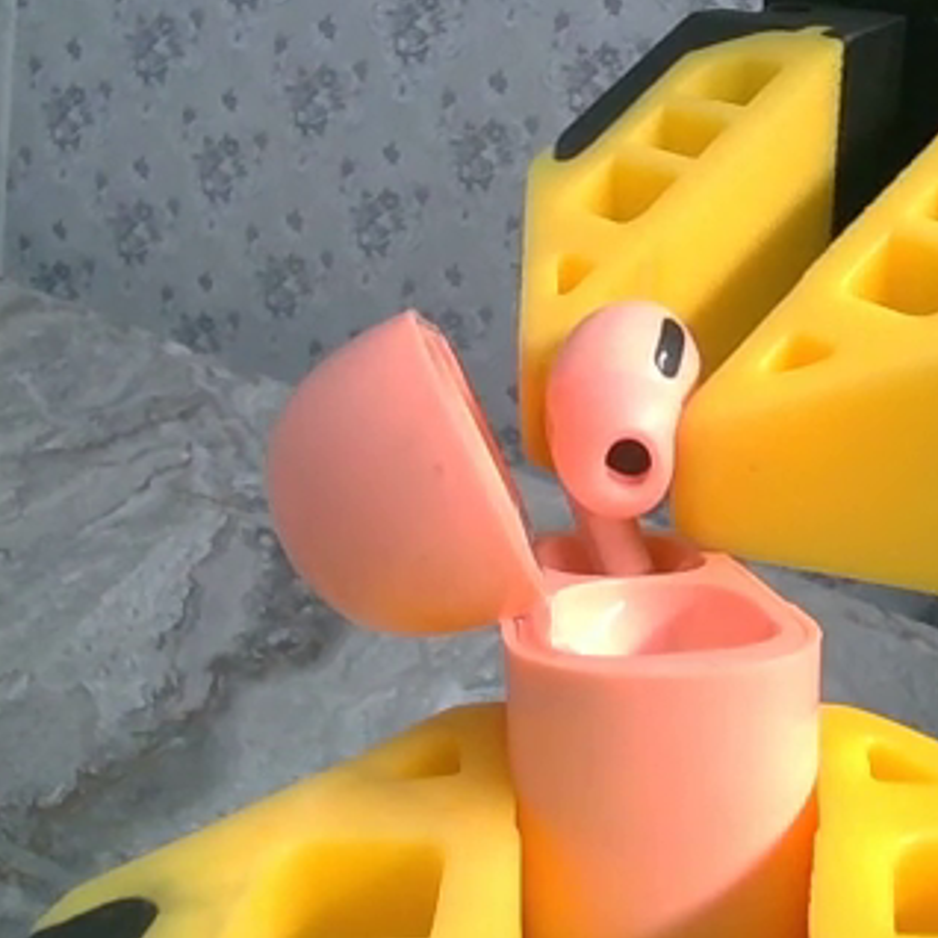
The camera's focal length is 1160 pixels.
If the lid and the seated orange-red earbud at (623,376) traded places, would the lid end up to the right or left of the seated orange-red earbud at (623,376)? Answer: right
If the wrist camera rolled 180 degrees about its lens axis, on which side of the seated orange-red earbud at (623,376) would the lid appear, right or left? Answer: right
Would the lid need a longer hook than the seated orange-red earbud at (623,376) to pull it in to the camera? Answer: no
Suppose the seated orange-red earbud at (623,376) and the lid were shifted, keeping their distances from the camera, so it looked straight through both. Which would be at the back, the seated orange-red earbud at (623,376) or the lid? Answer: the seated orange-red earbud
